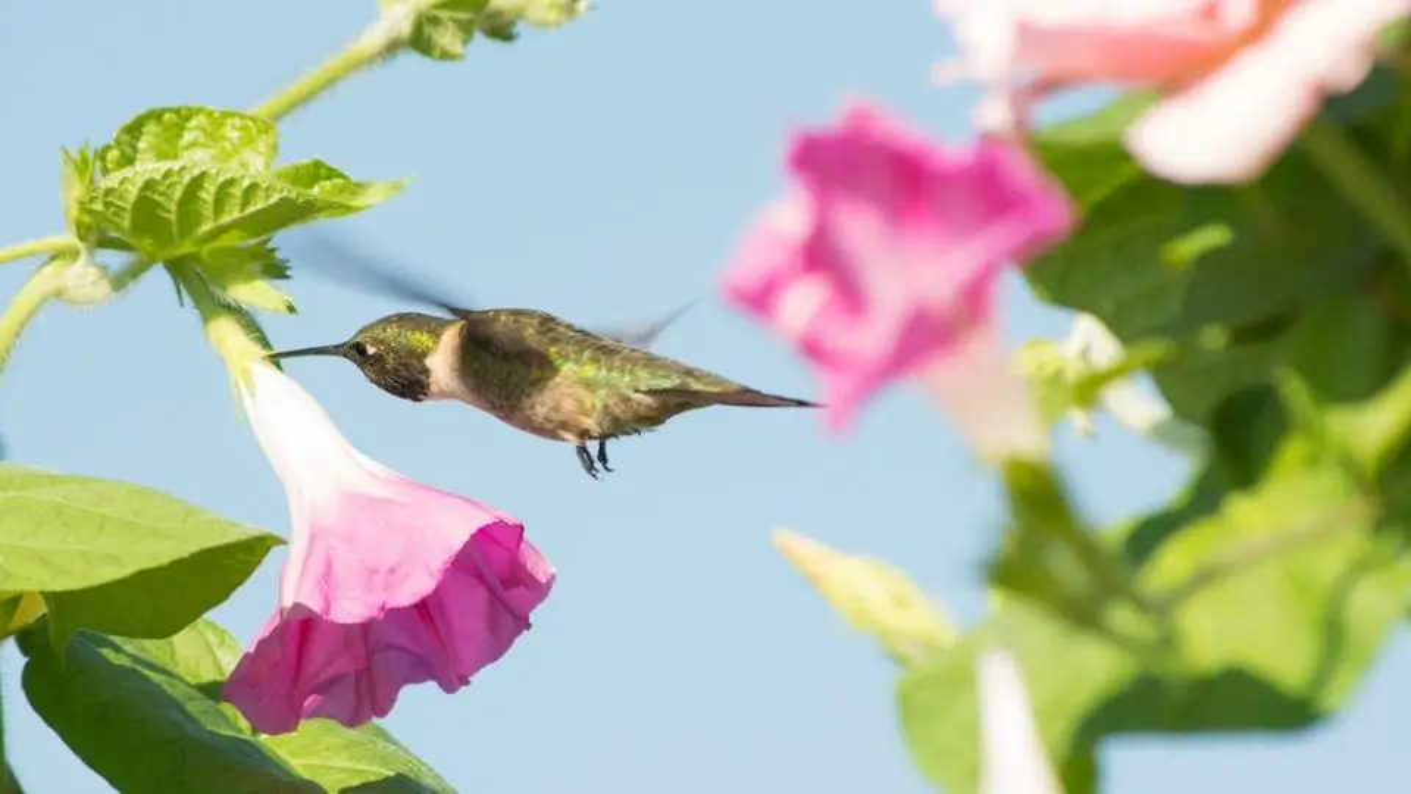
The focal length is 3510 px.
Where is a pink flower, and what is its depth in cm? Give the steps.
Location: (374, 578)
Opposite edges: (262, 363), (421, 681)
Size in the image = sqrt((421 - 262)**2 + (681 - 363)**2) = 356 px
Physical size ~ 5.1 cm
Distance = focal length * physical size / size in the image = 3510 * 5.1 / 356 = 50.3 cm
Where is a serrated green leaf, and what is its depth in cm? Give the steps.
Location: (210, 206)
Opposite edges: (90, 209), (393, 191)
Size in the image = sqrt((393 - 90)**2 + (209 - 191)**2) = 304 px
Physical size ~ 4.4 cm
Distance = focal length * physical size / size in the image = 3510 * 4.4 / 304 = 50.8 cm
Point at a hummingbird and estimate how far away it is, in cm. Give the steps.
Location: (532, 366)
Opposite edges: (272, 353), (819, 406)
Size in the image = sqrt((819 - 272)**2 + (406 - 353)**2) = 550 px
Physical size ~ 9.4 cm
Distance = focal length * physical size / size in the image = 3510 * 9.4 / 550 = 60.0 cm
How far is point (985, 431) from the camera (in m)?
0.313
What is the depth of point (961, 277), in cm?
30.0
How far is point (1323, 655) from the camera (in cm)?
30.7
